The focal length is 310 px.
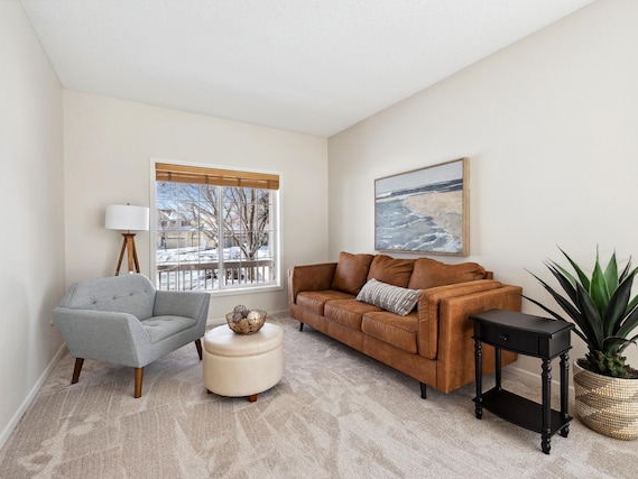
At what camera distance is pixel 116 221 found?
3015 millimetres

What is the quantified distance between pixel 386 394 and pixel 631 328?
1.47 meters

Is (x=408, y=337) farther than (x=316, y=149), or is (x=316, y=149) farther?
(x=316, y=149)

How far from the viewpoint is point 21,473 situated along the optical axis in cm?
148

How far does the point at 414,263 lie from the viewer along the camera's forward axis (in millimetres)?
3184

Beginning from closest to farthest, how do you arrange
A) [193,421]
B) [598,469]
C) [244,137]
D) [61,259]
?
1. [598,469]
2. [193,421]
3. [61,259]
4. [244,137]

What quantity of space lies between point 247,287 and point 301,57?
9.33ft

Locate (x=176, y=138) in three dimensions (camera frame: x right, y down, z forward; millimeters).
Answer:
(-1733, -1225, 3768)

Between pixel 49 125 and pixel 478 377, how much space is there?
394 cm

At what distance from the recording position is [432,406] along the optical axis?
211 centimetres

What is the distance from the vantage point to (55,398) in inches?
85.1

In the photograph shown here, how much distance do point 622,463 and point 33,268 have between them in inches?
148

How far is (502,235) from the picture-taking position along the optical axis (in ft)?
8.76

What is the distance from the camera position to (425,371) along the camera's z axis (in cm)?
215

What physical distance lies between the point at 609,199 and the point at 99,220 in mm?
4452

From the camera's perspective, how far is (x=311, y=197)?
4.72 metres

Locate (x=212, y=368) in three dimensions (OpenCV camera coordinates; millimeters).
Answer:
(-735, 887, 2141)

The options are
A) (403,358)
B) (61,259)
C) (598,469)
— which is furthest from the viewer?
(61,259)

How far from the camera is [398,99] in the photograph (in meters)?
3.53

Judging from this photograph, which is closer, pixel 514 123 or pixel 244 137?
pixel 514 123

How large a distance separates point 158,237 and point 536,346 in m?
3.77

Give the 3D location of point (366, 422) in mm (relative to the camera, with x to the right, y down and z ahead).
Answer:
(285, 1115, 1920)

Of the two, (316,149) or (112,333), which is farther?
(316,149)
